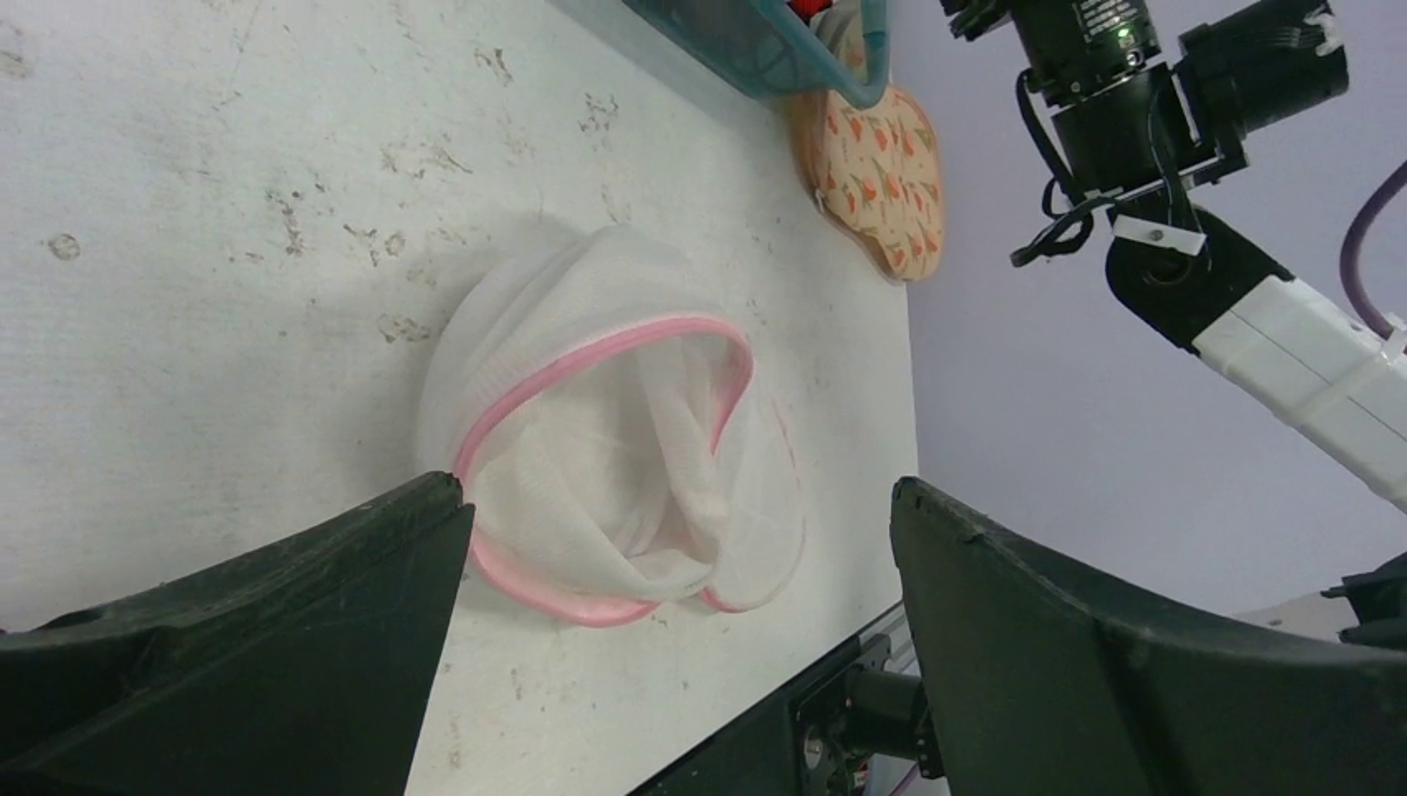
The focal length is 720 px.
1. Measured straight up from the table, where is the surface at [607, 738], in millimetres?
about 0 millimetres
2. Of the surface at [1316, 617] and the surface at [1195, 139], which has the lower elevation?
the surface at [1195, 139]
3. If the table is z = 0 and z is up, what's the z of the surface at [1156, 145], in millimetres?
about 244 millimetres
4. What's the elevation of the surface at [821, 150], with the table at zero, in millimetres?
about 23 millimetres
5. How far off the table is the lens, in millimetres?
about 240 millimetres
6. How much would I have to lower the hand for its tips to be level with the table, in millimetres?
about 153 millimetres
